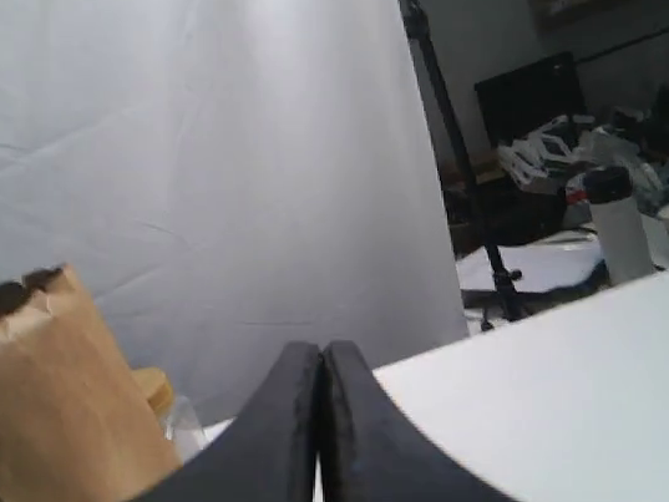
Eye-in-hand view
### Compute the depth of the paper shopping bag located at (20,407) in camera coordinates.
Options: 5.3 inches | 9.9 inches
9.9 inches

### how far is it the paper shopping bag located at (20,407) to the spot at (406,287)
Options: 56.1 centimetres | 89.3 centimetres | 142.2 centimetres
89.3 centimetres

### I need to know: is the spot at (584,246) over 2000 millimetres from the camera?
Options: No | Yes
No

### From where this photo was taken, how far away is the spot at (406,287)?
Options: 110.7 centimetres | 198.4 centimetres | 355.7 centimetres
110.7 centimetres

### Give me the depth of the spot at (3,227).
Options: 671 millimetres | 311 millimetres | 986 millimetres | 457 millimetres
986 millimetres

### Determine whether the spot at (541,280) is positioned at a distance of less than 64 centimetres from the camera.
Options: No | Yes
No

